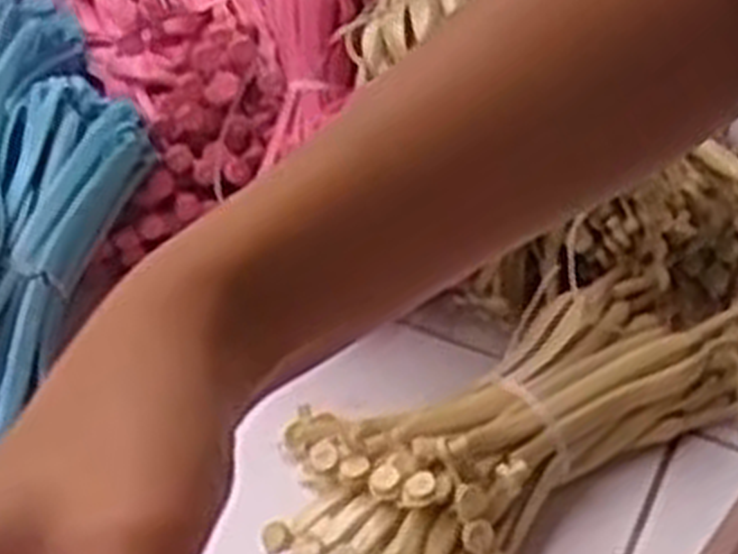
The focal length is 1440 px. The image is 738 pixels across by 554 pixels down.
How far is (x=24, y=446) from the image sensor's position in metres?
0.256

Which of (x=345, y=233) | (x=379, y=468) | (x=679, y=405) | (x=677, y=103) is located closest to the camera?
(x=345, y=233)

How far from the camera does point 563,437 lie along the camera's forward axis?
60.7 centimetres

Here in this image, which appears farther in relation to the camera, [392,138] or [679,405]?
[679,405]

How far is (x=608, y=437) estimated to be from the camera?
620 millimetres

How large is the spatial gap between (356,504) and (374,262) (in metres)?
0.272

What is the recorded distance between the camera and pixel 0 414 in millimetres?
595

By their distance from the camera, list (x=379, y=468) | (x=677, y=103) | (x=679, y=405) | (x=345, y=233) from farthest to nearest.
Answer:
(x=679, y=405)
(x=379, y=468)
(x=677, y=103)
(x=345, y=233)

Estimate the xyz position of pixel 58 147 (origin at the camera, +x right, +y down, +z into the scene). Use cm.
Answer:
(-13.8, -5.8, 63.9)

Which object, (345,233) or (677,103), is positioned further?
(677,103)

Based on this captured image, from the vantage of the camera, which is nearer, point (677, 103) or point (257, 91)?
point (677, 103)

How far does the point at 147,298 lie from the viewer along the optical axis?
0.284 metres

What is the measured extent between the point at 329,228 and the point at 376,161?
0.020 metres

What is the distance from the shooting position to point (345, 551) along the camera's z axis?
0.558 metres

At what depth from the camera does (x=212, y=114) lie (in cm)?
67.5

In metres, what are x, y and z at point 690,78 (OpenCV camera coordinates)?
(0.080, -0.050, 0.359)

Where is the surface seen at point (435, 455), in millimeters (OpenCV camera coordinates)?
(27, 71, 576)

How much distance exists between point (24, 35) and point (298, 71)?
0.132 metres

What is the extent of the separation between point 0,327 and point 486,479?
0.212 metres

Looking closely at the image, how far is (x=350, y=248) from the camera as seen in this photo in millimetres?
314

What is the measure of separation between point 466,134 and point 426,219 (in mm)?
22

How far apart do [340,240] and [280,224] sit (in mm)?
15

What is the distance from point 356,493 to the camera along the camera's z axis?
0.579 metres
